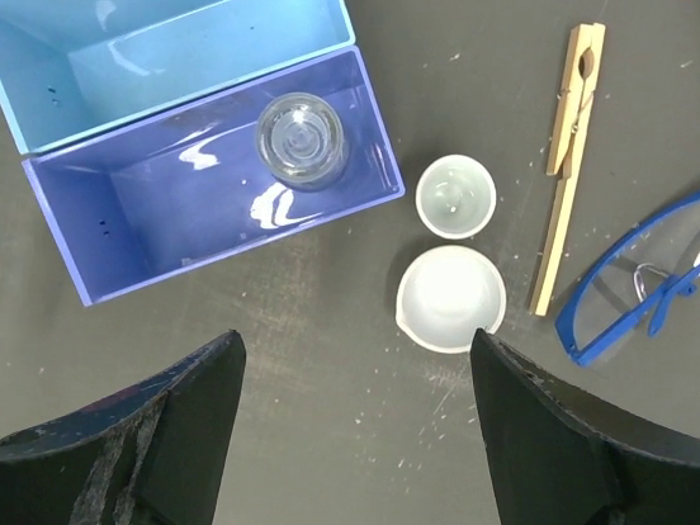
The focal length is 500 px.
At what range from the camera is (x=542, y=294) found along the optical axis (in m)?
0.305

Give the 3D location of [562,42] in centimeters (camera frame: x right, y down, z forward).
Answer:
(13.1, -13.6, 30.3)

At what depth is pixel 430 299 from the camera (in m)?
0.303

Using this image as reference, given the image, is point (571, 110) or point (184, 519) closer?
point (184, 519)

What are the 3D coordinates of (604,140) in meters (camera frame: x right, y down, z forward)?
(0.160, -0.077, 0.308)

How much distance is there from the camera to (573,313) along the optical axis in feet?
0.984

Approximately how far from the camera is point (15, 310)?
0.324 m

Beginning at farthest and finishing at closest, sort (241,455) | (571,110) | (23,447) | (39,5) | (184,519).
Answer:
(241,455), (571,110), (39,5), (184,519), (23,447)

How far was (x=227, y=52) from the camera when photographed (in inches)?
11.95

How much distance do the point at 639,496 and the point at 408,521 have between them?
31.2cm

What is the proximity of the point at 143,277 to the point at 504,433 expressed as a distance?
0.818 ft

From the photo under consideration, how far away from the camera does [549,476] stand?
8.7 cm

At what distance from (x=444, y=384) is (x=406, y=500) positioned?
3.35 inches

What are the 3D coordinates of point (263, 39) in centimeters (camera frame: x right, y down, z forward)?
(-5.2, -13.3, 30.2)

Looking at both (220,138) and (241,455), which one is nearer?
(220,138)

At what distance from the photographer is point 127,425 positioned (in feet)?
0.264

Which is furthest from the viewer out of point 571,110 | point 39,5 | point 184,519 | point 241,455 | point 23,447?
point 241,455

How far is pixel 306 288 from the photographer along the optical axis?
0.319 meters

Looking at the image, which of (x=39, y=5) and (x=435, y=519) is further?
(x=435, y=519)

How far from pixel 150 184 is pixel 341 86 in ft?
0.431

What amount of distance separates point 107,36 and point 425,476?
0.340 m

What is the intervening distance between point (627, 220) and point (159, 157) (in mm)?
297

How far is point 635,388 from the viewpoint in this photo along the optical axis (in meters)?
0.321
